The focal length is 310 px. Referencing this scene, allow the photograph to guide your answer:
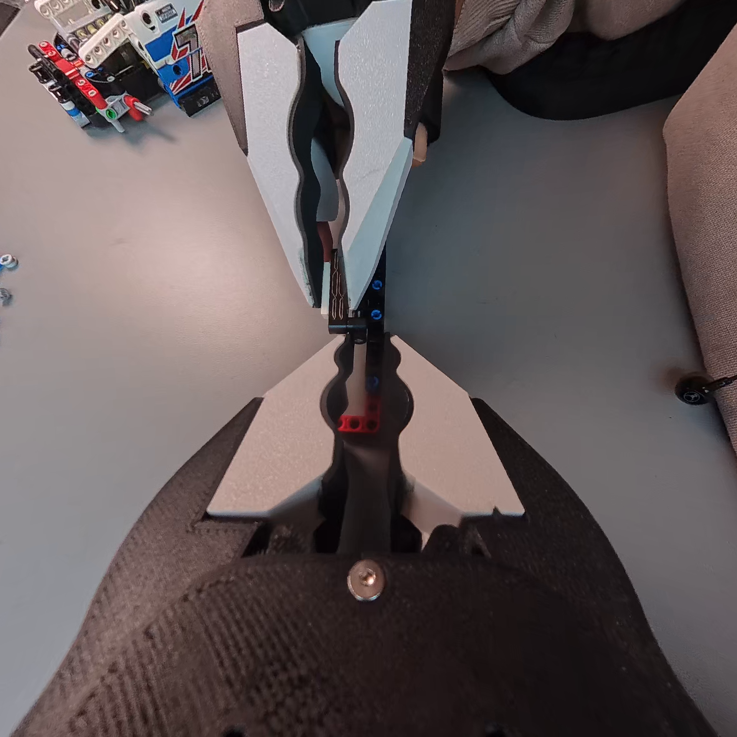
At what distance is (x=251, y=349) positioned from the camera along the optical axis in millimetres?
167

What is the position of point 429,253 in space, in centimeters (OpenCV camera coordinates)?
(3.6, -6.7, 18.1)

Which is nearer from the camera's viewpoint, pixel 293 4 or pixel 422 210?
pixel 293 4

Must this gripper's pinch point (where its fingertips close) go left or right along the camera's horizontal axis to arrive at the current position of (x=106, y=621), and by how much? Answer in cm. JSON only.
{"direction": "left", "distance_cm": 4.1}

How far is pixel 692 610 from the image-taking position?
11.9cm

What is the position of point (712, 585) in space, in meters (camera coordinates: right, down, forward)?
(0.134, 0.085, 0.121)

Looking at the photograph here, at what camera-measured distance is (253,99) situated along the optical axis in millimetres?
117

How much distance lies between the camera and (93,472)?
150 millimetres

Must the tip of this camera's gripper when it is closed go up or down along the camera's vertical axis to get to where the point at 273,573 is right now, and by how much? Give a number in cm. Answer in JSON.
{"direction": "down", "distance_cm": 4.8}

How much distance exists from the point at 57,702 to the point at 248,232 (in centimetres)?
20.3

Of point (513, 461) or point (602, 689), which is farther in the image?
point (513, 461)

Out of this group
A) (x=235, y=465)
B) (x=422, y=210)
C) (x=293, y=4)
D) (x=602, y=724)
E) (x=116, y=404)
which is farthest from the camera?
(x=422, y=210)

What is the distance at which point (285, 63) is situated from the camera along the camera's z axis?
0.368 ft

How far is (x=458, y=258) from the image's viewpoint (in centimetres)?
17.8

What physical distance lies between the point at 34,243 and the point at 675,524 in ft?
1.25

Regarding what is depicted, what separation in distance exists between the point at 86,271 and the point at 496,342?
24.6 cm

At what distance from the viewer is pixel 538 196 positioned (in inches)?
7.44

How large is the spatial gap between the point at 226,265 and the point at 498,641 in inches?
8.01

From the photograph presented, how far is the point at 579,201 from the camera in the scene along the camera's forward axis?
0.19 m

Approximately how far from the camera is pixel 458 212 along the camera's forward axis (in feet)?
0.62

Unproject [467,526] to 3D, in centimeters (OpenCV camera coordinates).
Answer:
(2.0, 3.2, 6.3)

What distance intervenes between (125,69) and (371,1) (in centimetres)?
23.0

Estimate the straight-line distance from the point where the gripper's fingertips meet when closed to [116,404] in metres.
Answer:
0.14

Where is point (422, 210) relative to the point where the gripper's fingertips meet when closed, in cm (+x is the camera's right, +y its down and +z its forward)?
(3.4, -8.3, 3.8)

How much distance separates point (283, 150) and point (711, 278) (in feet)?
0.66

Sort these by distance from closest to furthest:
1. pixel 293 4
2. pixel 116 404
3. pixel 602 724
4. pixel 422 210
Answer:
pixel 602 724 < pixel 293 4 < pixel 116 404 < pixel 422 210

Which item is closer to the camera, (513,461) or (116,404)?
(513,461)
